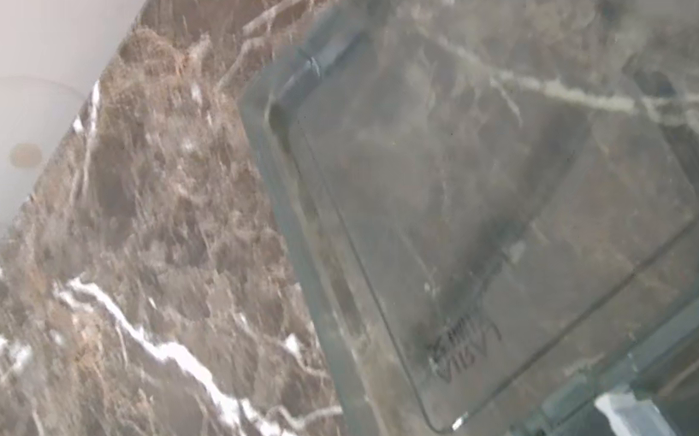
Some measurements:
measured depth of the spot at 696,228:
0.16 m
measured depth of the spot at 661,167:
0.17 m
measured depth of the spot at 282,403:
0.25 m
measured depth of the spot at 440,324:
0.21 m
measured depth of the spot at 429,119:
0.24 m
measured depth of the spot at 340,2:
0.28 m
